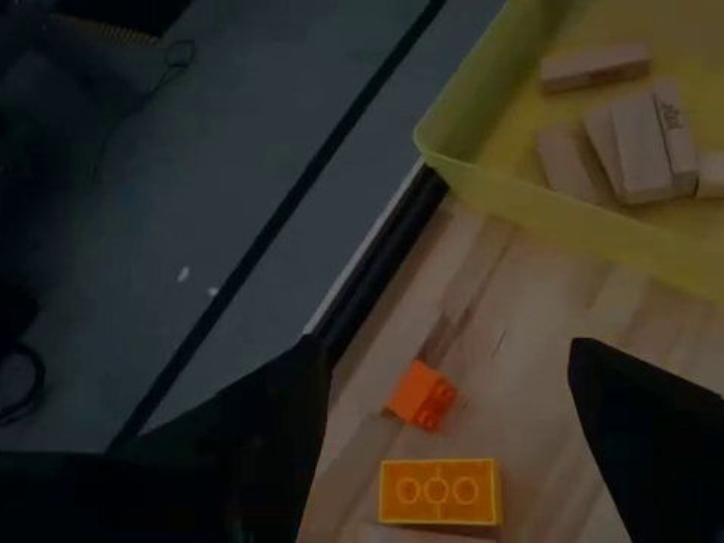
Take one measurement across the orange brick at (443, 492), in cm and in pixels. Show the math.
Real size ≈ 6.6 cm
Edge pixels: (380, 492), (500, 492)
Size in pixels = 500 - 380 = 120 px
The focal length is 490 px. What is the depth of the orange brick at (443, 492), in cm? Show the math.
Depth = focal length * real size / size in pixels = 490 * 6.6 / 120 = 26.9 cm
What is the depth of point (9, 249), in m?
2.169
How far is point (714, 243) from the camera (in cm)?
28.3
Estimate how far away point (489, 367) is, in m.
0.300
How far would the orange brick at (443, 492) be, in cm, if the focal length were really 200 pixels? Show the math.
Depth = focal length * real size / size in pixels = 200 * 6.6 / 120 = 11.0 cm
